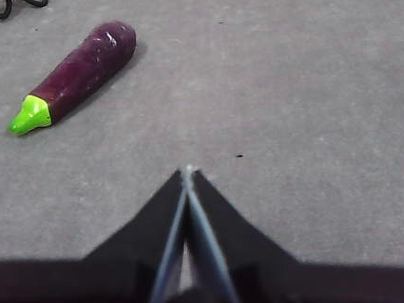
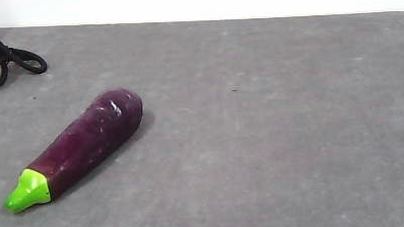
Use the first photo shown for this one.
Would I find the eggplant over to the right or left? left
